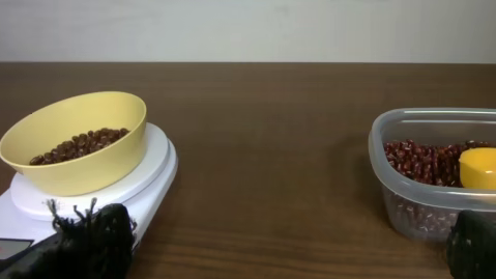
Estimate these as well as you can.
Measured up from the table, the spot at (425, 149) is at 4.3 centimeters.
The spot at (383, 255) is 0.0 centimeters above the table.
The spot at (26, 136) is 7.2 centimeters above the table.
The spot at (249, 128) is 0.0 centimeters above the table.
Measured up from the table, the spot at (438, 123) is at 6.4 centimeters.
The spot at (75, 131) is 5.4 centimeters above the table.
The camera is 24.9 centimeters above the table.
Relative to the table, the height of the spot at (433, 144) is 4.2 centimeters.
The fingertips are 17.2 centimeters off the table.
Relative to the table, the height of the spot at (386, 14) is 8.7 centimeters.
